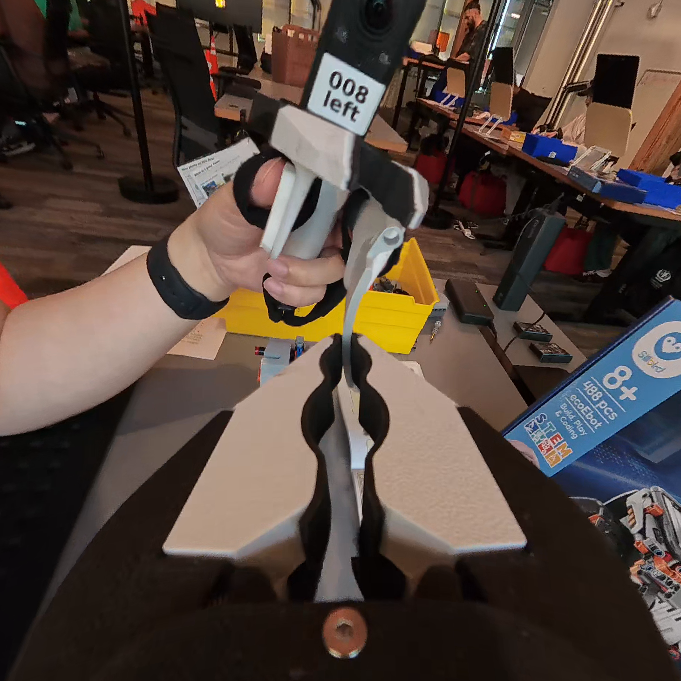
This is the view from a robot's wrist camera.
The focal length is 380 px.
Say how much deeper the spot at <469, 362> sits than the spot at <327, 192>. Measure in inches. No need to be exact. -> About 14 inches.
Camera distance of the spot at <218, 236>? Measure in inches. No need to be exact. -> About 10 inches.
Now determine: the spot at <402, 256> or the spot at <146, 387>, which is farther from the camera? -> The spot at <402, 256>.
Distance, the spot at <55, 221> to the spot at <361, 356>? Measure in inches. No need to be exact. -> About 108 inches.
